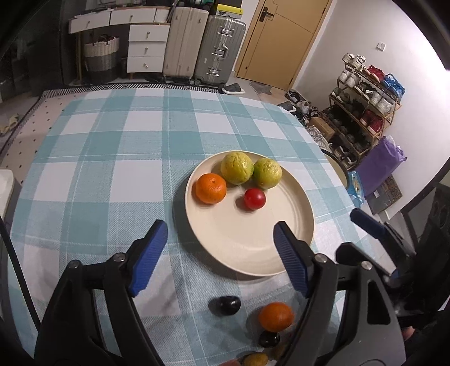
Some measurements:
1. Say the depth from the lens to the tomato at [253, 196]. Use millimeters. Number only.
232
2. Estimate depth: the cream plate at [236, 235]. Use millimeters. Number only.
215
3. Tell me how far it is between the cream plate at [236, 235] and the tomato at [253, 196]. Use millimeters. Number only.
58
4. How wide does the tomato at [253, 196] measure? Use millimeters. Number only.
30
